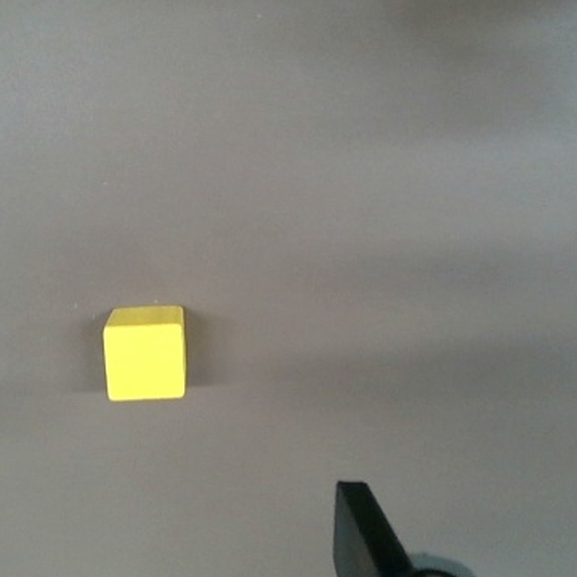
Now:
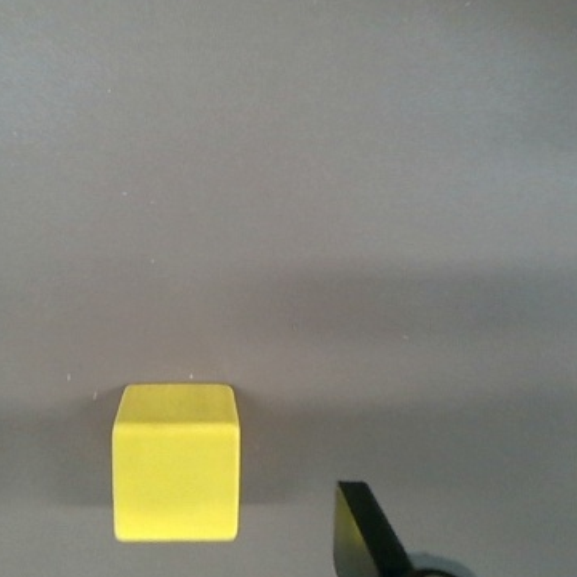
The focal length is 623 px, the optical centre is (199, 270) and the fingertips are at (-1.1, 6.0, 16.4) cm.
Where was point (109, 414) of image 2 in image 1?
[102, 326]
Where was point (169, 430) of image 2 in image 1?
[138, 328]
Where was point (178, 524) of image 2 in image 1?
[148, 389]
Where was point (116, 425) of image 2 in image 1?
[105, 329]
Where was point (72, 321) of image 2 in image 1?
[76, 268]
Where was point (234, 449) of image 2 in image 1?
[179, 339]
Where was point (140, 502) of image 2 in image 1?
[123, 375]
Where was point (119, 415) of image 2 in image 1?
[107, 324]
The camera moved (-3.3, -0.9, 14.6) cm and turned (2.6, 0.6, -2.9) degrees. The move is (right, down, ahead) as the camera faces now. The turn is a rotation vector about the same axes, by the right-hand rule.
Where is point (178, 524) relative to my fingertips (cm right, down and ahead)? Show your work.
Match in image 1: (148, 389)
Lens distortion: small
Without the rotation = (148, 389) rotated by (-2.6, -0.6, 2.9) degrees = (134, 416)
Parallax in y = 416 - 524 = -108 px
Pixels from centre = 416 - 270 = 146 px
Depth = (focal length × move down - pixels from centre × move ahead) / parallax = (623 × (-0.9) - 146 × 14.6) / (-108) = (-560.7 - 2131.6) / (-108) = -2692.3 / (-108) = 24.9 cm
Right of the camera ≈ -0.8 cm
Down from the camera ≈ 10.3 cm
From the fingertips = (right, down, depth) - fingertips = (-0.8, 10.3, 24.9) - (-1.1, 6.0, 16.4) = (0.3, 4.3, 8.5) cm
Between the fingers? no
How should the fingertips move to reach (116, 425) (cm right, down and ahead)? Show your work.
Match in image 1: (105, 329)
Lens distortion: small
Without the rotation = (105, 329) rotated by (-2.6, -0.6, 2.9) degrees = (94, 353)
Parallax in y = 353 - 425 = -72 px
Pixels from centre = 353 - 270 = 83 px
Depth = (focal length × move down - pixels from centre × move ahead) / parallax = (623 × (-0.9) - 83 × 14.6) / (-72) = (-560.7 - 1211.8) / (-72) = -1772.5 / (-72) = 24.6 cm
Right of the camera = (x - centre x) × depth / focal length = (116 - 199) × 24.6 / 623 = -3.3 cm
Down from the camera = (y - centre y) × depth / focal length = (425 - 270) × 24.6 / 623 = 6.1 cm
From the fingertips = (right, down, depth) - fingertips = (-3.3, 6.1, 24.6) - (-1.1, 6.0, 16.4) = (-2.2, 0.1, 8.2) cm
Between the fingers? no
